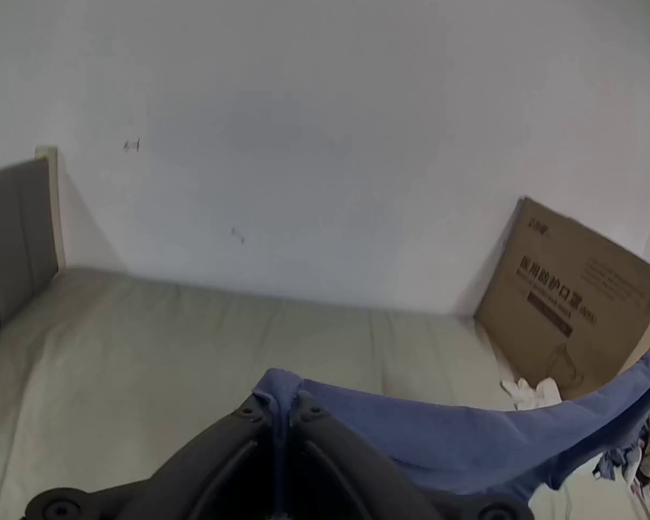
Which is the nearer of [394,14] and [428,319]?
[394,14]

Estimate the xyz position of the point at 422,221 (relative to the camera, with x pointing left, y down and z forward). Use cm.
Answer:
(-30.7, -12.0, 92.5)

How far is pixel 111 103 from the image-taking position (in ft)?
2.03

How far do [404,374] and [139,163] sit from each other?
2.955 feet

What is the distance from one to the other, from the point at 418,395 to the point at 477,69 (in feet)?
3.03

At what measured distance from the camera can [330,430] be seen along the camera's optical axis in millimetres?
80

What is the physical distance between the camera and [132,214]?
0.76m

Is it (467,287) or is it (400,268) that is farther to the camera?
(467,287)

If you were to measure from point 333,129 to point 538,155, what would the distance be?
759 mm

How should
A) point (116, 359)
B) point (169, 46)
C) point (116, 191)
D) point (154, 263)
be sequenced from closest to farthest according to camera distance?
1. point (116, 359)
2. point (169, 46)
3. point (116, 191)
4. point (154, 263)

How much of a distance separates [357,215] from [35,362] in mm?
896

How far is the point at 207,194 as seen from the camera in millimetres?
783

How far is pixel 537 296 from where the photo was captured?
2.755ft

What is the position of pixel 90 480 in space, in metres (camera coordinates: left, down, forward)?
(0.328, 0.327, 0.273)

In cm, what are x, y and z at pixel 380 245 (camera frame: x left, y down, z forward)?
(-17.3, -4.6, 93.4)

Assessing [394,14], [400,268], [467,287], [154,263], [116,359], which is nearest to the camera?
[116,359]

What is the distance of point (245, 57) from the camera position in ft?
2.12

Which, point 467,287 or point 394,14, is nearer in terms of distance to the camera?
point 394,14

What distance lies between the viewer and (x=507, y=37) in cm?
70.2

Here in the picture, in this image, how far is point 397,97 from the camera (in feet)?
2.47

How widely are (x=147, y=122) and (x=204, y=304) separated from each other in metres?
0.53

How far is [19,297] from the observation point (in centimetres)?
50.7

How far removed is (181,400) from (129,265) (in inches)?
21.60
